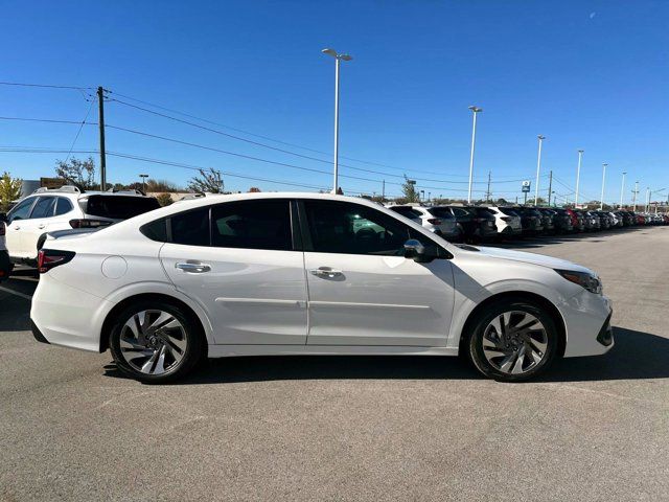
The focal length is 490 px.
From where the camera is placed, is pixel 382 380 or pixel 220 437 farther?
pixel 382 380

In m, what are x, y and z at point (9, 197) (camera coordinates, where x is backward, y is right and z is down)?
(-45.28, -29.84, -4.95)

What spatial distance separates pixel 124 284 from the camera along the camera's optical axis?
4055 millimetres

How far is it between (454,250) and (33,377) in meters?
3.87

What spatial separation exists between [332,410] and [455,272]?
1.52 m

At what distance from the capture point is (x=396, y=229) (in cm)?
425

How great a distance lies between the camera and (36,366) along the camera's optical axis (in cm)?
464

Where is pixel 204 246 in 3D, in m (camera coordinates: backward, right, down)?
(-4.15, -1.10, -0.04)

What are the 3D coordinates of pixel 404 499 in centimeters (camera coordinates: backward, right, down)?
(-265, 37, 134)

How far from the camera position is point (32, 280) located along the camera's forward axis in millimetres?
9445

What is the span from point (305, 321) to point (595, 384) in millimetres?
2584

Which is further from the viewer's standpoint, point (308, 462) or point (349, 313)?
point (349, 313)

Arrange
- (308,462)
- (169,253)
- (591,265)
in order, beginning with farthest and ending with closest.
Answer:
(591,265)
(169,253)
(308,462)

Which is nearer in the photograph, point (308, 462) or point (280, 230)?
point (308, 462)

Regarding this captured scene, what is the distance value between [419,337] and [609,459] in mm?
1609

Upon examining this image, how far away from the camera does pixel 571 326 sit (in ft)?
13.7

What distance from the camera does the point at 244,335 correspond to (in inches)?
163

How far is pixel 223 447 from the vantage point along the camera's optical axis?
3.17 metres

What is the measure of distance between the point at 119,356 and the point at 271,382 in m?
1.29

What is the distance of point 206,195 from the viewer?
4.84 meters

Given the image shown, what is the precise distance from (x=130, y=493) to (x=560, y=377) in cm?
362

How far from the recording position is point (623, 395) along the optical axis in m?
4.06

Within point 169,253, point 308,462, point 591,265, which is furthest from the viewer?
point 591,265
